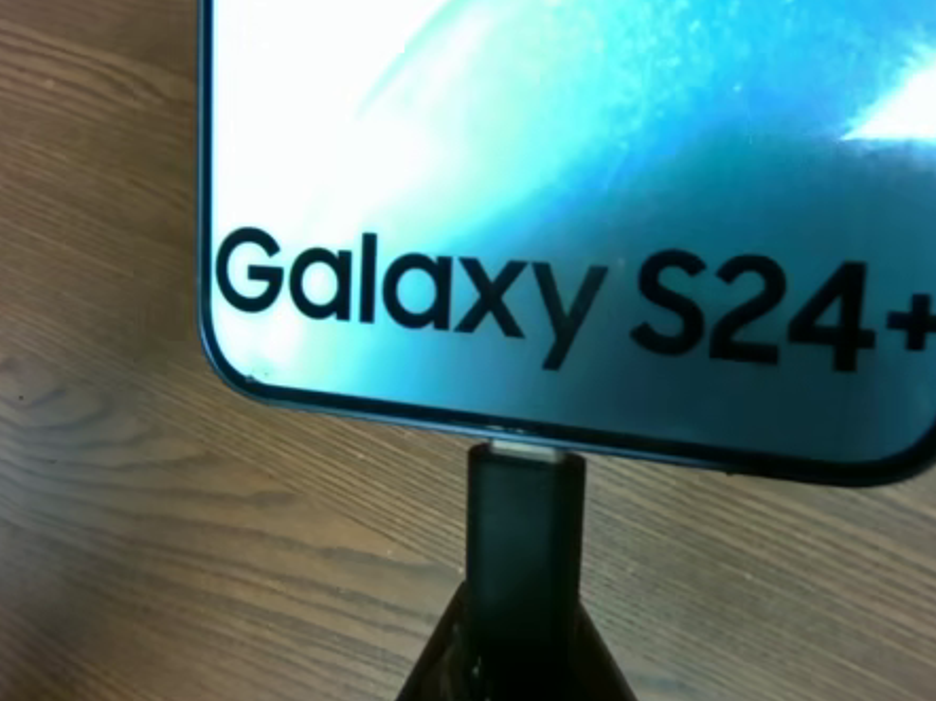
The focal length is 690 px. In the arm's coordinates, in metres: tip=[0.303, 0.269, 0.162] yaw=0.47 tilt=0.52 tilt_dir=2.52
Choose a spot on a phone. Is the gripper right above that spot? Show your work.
Phone: at (604, 221)
Going straight down, the gripper lands at: (651, 468)
Gap right in the picture ≈ 0.015 m (as if seen from straight overhead; perspective puts the point's pixel left of the landing spot)
Gap up in the picture ≈ 0.046 m
Picture right, in the arm's axes = (cos(yaw), sin(yaw)) = (cos(0.47), sin(0.47)) = (0.892, 0.453)
Picture up, in the arm's axes = (-sin(yaw), cos(yaw)) = (-0.453, 0.892)
Move = gap right · picture right + gap up · picture up = 0.015 · (0.892, 0.453) + 0.046 · (-0.453, 0.892) = (-0.007, 0.048) m
New position = tip + move = (0.303, 0.269) + (-0.007, 0.048) = (0.296, 0.317) m
Length of the move = √((-0.007)² + 0.048²) = 0.049 m
Lined up (within 0.02 m)? 0.049 ≥ 0.02, so no
